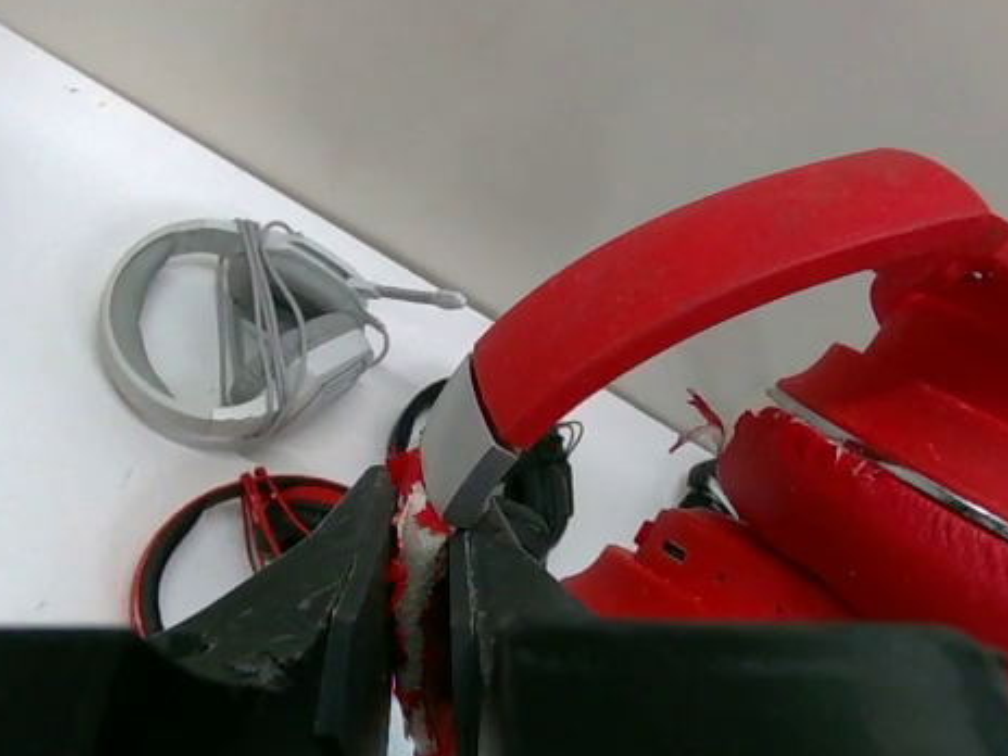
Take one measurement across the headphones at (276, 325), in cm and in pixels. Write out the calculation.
Actual size ≈ 17.4 cm
Endpoints: (199, 219), (330, 398)
Size in pixels = √((330 - 199)² + (398 - 219)²) = 222 px
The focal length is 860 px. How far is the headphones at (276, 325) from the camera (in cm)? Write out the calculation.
Distance from the camera = focal length × actual size / size in pixels = 860 × 17.4 / 222 = 67.4 cm
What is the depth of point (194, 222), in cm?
65.9
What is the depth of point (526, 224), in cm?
77.5
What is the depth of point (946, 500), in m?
0.122
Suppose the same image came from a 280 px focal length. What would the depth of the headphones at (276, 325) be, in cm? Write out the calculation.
Distance from the camera = focal length × actual size / size in pixels = 280 × 17.4 / 222 = 21.9 cm
